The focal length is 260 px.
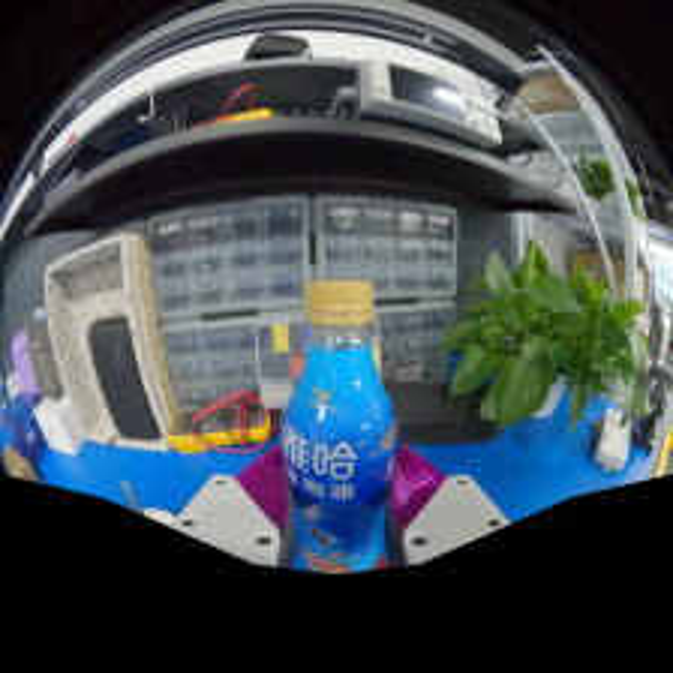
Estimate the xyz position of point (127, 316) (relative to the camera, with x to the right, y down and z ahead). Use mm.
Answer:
(-315, -27, 296)

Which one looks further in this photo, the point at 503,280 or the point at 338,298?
the point at 503,280

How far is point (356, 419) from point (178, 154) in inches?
13.87

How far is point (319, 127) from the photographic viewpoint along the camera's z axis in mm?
227

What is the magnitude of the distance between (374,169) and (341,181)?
11.5 centimetres

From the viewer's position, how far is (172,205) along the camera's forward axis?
447 mm

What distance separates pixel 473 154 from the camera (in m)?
0.277

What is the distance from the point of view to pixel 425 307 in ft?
1.589

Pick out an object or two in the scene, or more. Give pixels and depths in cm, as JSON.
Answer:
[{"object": "leafy green potted plant", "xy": [542, 325], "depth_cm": 32.3}, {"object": "blue label", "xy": [334, 452], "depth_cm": 9.0}, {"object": "blue worktop", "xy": [536, 467], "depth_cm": 27.3}]

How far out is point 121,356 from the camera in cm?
28.8

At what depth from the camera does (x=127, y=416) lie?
31.6 centimetres

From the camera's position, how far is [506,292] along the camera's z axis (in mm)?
331

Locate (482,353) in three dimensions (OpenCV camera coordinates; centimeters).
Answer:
(20.9, 2.6, 34.1)

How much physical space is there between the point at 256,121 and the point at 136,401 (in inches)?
16.84

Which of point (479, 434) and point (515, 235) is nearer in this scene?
point (479, 434)

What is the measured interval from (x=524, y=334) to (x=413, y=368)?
232 mm

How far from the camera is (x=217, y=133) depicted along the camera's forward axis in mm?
203

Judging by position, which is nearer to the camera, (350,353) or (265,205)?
(350,353)
